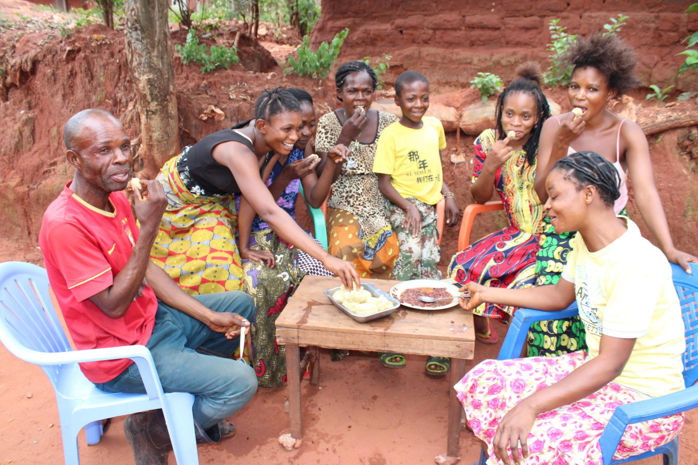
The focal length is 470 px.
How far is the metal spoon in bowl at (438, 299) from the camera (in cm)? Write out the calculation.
Edges: (418, 299), (470, 297)
Physical size ≈ 27.4 cm
Apparent size = √((470 − 418)² + (299 − 297)²) = 52 px
Depth = focal length × physical size / apparent size = 470 × 27.4 / 52 = 247.7 cm
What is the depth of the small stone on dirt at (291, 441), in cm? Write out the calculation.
Edges: (278, 441), (301, 441)
Physical size ≈ 12.7 cm
Apparent size = 301 − 278 = 23 px
Depth = focal length × physical size / apparent size = 470 × 12.7 / 23 = 259.5 cm
